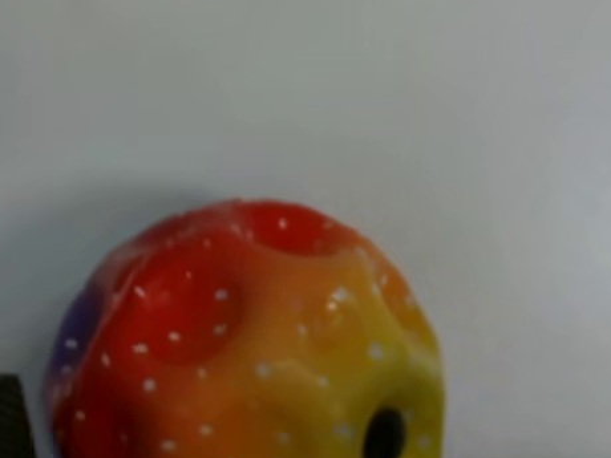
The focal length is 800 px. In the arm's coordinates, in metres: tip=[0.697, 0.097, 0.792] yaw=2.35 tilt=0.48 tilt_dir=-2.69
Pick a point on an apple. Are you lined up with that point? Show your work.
Apple: pixel (249, 364)
Spot straight below the gripper: (337, 400)
Error right in the picture: about -0.016 m
Error up in the picture: about 0.008 m
Picture right, in the arm's axes = (cos(yaw), sin(yaw)) = (cos(2.35), sin(2.35)) = (-0.703, 0.711)
Picture up, in the arm's axes = (-sin(yaw), cos(yaw)) = (-0.711, -0.703)
Move = error right * picture right + error up * picture up = -0.016 * (-0.703, 0.711) + 0.008 * (-0.711, -0.703) = (0.006, -0.017) m
Target = tip + move = (0.697, 0.097) + (0.006, -0.017) = (0.703, 0.080) m
Length of the move = sqrt(0.006^2 + (-0.017)^2) = 0.018 m
Lined up (within 0.02 m)? 0.018 < 0.02, so yes
